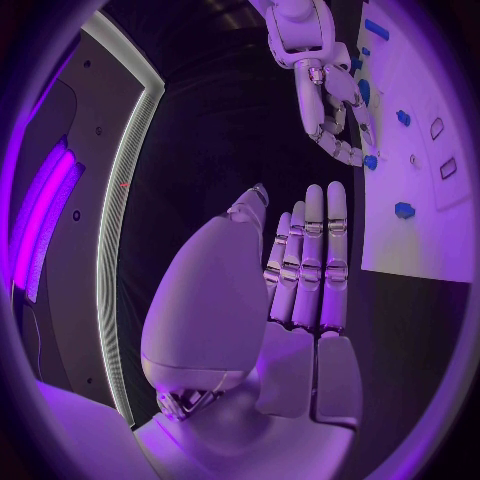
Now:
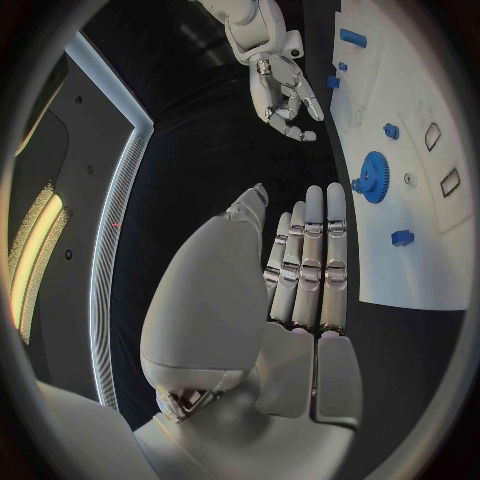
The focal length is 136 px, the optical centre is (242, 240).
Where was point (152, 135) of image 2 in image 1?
[163, 95]
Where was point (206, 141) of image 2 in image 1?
[220, 103]
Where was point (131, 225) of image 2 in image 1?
[140, 185]
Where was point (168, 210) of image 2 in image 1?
[178, 169]
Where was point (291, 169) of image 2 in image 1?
[305, 140]
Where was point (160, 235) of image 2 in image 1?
[170, 194]
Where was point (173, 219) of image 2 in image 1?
[183, 178]
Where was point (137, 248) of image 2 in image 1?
[146, 207]
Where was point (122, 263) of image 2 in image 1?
[130, 222]
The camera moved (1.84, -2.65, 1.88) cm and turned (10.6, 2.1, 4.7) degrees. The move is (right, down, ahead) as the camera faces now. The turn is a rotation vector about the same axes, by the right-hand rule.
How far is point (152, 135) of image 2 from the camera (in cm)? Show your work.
Same point in image 1: (163, 95)
Lens distortion: too large to triangulate
Depth ≈ 125.9 cm
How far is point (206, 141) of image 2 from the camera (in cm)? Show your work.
Same point in image 1: (220, 103)
Lens distortion: too large to triangulate
Depth ≈ 88.9 cm
